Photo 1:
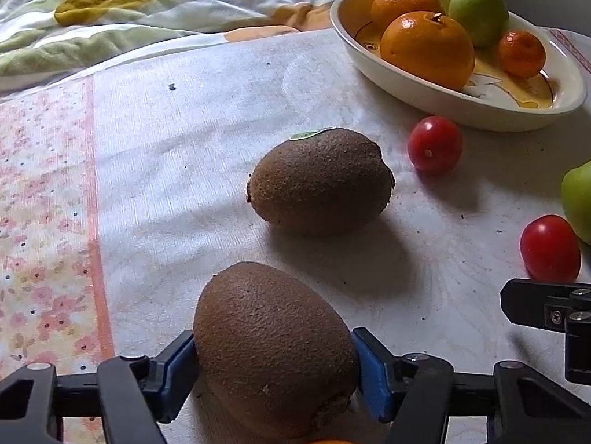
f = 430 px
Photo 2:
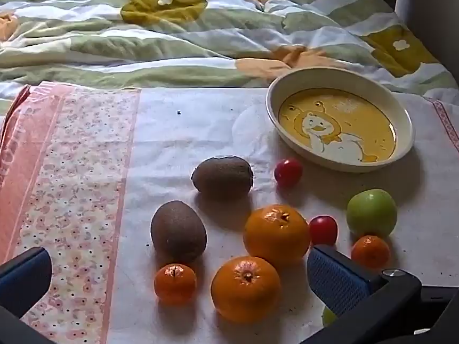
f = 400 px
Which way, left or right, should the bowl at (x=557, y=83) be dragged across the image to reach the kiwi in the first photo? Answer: left
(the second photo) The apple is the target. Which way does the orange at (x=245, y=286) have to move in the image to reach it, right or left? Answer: right
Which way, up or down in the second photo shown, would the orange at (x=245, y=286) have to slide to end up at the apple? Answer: up
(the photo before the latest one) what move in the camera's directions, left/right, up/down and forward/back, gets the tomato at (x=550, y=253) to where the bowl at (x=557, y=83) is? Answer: right 0.094 metres, then up 0.130 metres, then forward 0.100 metres
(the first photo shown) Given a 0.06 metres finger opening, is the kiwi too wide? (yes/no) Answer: no
